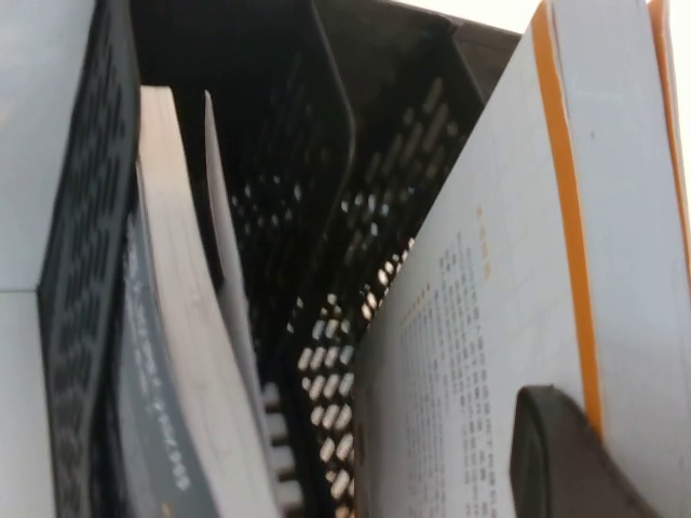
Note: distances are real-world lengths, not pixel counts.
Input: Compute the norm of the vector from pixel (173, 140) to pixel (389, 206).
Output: approx. 18.6 cm
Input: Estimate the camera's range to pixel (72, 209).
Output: approx. 30.7 cm
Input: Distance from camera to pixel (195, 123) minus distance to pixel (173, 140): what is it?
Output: approx. 10.1 cm
